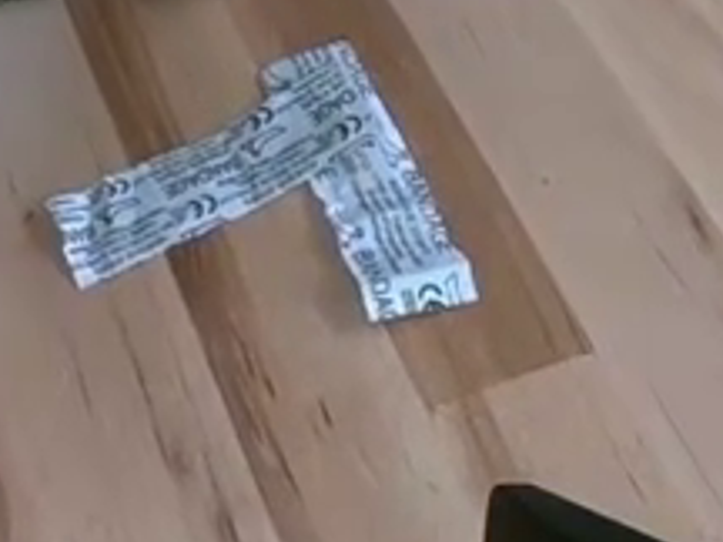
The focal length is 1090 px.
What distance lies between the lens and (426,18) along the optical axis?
12.82 inches

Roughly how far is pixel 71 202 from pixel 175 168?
30mm

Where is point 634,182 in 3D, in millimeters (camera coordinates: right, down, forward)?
(68, -22, 302)

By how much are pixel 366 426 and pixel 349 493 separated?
1.7cm

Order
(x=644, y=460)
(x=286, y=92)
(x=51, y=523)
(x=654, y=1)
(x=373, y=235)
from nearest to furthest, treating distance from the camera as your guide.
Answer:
(x=51, y=523) < (x=644, y=460) < (x=373, y=235) < (x=286, y=92) < (x=654, y=1)

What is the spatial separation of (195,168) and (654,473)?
5.36 inches

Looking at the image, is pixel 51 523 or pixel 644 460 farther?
pixel 644 460

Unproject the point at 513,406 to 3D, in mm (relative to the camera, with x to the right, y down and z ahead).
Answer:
(34, 32, 268)

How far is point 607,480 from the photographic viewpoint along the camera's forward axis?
0.26m

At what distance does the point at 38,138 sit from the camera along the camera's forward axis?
29.6 centimetres

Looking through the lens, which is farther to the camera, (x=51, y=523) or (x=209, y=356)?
(x=209, y=356)

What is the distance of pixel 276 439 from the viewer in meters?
0.26

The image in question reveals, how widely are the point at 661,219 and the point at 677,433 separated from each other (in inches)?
2.29

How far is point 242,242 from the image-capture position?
0.28m

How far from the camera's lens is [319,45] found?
31.9cm

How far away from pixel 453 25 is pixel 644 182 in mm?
70

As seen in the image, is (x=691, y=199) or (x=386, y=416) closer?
(x=386, y=416)

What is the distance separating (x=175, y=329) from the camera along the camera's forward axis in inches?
10.68

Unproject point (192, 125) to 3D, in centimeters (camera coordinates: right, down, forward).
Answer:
(-4.8, -4.0, 30.2)

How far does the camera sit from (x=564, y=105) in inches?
12.33

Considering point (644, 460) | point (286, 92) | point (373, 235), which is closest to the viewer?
point (644, 460)

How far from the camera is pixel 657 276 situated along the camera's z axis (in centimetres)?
28.9

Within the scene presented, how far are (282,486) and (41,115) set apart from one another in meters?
0.13
